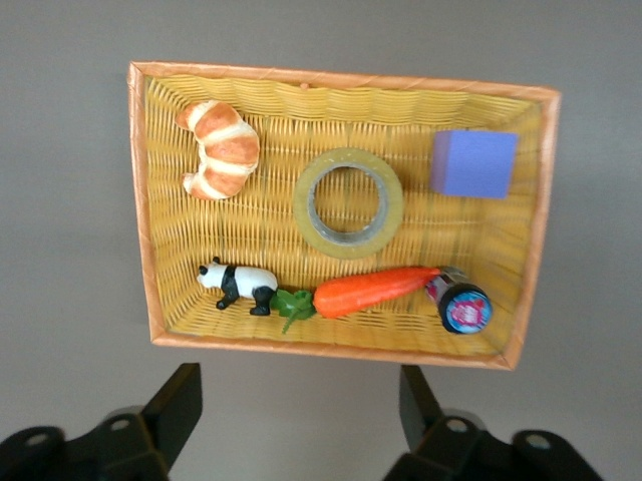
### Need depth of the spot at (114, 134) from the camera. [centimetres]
42.4

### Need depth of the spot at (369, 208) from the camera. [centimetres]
43.7

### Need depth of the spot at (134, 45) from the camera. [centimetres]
40.2

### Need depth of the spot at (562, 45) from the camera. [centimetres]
39.5

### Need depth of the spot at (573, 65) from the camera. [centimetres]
39.9

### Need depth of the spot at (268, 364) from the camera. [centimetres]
48.7

